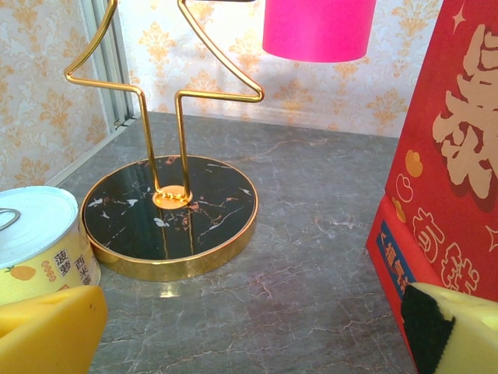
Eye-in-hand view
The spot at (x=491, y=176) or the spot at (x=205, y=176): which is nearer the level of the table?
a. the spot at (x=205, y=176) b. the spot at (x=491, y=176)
a. the spot at (x=205, y=176)
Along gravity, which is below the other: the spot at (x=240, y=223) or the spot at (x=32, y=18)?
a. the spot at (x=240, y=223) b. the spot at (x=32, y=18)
a. the spot at (x=240, y=223)
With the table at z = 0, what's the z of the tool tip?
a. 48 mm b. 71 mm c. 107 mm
c. 107 mm
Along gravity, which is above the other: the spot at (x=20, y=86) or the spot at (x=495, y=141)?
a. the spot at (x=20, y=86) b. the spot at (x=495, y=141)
b. the spot at (x=495, y=141)
